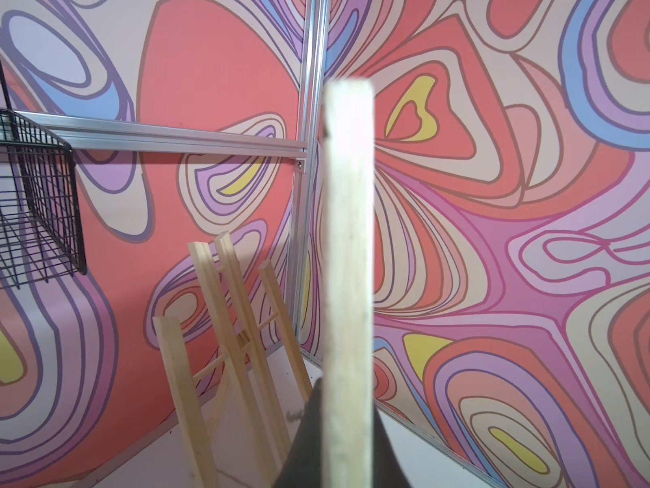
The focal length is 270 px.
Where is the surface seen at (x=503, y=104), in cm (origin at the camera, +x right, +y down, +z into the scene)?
(25.2, -18.4, 36.9)

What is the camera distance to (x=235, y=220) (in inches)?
20.92

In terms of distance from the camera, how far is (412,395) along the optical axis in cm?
56.2

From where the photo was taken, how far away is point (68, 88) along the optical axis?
0.314 metres

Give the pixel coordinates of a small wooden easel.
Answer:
(234, 322)

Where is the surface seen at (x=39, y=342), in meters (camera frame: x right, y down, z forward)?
(-0.349, 0.113, 0.356)

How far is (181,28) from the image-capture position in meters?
0.378

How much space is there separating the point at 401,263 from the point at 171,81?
0.455m

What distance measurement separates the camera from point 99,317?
39.9 centimetres

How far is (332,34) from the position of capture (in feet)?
1.696

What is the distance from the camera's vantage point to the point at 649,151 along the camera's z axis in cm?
29.3

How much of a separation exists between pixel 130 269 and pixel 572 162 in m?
0.623

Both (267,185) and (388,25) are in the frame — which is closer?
(388,25)

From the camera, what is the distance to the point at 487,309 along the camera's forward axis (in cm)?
43.5

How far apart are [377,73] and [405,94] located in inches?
2.62

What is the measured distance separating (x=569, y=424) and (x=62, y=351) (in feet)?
2.378

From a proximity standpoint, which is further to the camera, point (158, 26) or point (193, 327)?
point (193, 327)

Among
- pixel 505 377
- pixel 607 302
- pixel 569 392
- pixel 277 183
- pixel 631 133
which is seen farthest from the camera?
pixel 277 183
